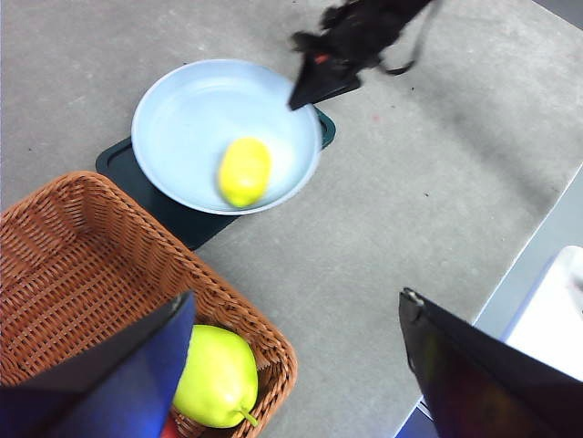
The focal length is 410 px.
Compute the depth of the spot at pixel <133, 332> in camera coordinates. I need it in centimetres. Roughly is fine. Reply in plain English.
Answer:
Relative to the camera, the spot at pixel <133, 332> sits at a depth of 10 centimetres.
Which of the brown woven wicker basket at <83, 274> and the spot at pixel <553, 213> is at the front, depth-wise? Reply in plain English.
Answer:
Weighing the brown woven wicker basket at <83, 274> against the spot at pixel <553, 213> for camera distance, the nearer is the brown woven wicker basket at <83, 274>.
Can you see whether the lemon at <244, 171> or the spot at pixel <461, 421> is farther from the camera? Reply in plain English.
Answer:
Of the lemon at <244, 171> and the spot at pixel <461, 421>, the one with the larger depth is the lemon at <244, 171>.
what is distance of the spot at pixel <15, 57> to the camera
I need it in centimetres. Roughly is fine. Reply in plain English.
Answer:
Looking through the camera, the spot at pixel <15, 57> is about 54 centimetres away.
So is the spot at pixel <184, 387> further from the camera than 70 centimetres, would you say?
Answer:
no
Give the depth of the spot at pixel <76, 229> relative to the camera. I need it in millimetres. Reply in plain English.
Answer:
The spot at pixel <76, 229> appears at a camera distance of 425 millimetres.
